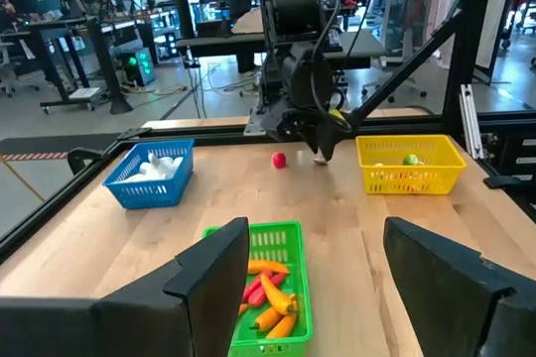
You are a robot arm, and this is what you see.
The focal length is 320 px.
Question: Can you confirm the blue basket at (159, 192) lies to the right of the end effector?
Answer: No.

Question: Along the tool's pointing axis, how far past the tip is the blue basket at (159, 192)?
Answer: 370 mm along the approach axis.

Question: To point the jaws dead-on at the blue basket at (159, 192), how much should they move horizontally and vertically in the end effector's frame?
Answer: Shift 214 mm to the left and 133 mm down.

